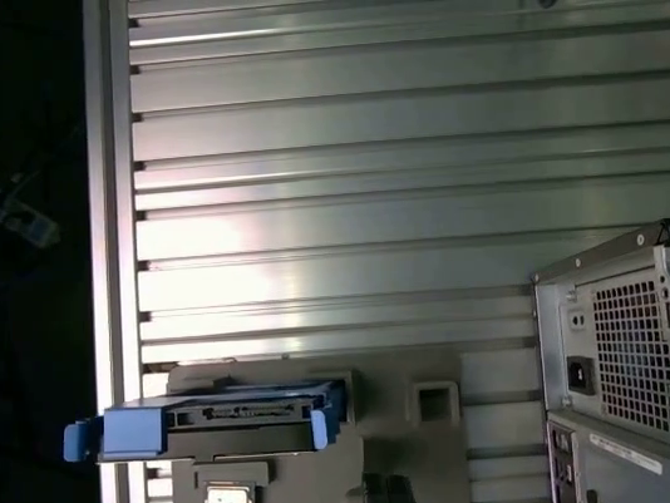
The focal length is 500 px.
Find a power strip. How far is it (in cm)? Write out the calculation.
Location: (11, 213)
Endpoints: (8, 230), (24, 203)
Size in the image = √((24 - 8)² + (230 - 203)²) = 31 px
True size ≈ 7.8 cm
Depth = focal length · true size / size in the image = 500 · 7.8 / 31 = 125.8 cm
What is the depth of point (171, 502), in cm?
37.1
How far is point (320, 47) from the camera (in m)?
0.389
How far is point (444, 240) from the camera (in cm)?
37.7
